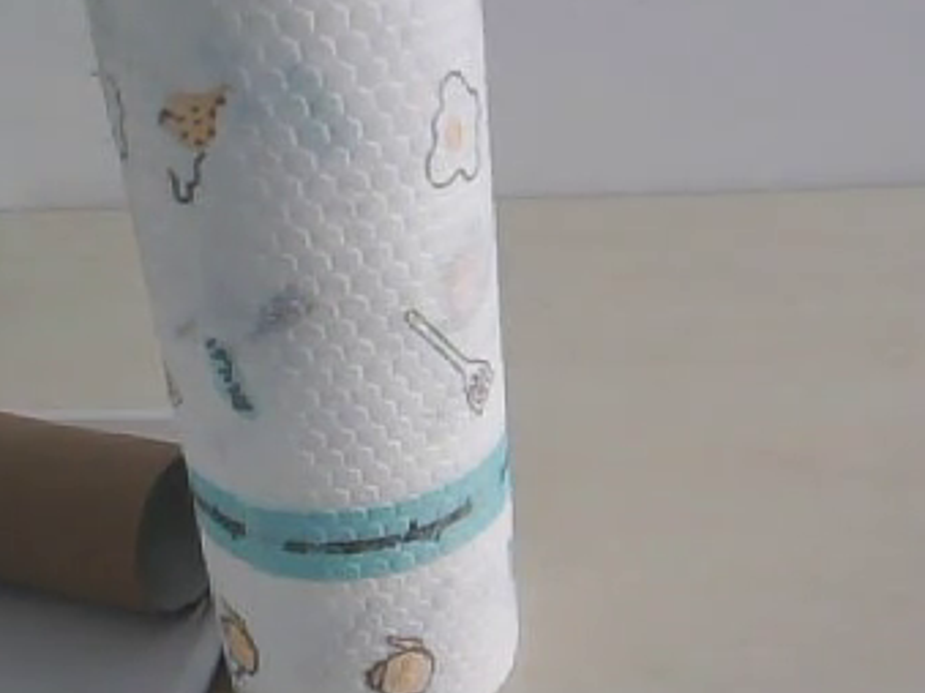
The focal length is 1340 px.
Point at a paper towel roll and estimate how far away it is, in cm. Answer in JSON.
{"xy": [285, 45], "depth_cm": 26.3}
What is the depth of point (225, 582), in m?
0.35
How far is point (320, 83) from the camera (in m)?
0.27
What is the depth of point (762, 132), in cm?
66.8
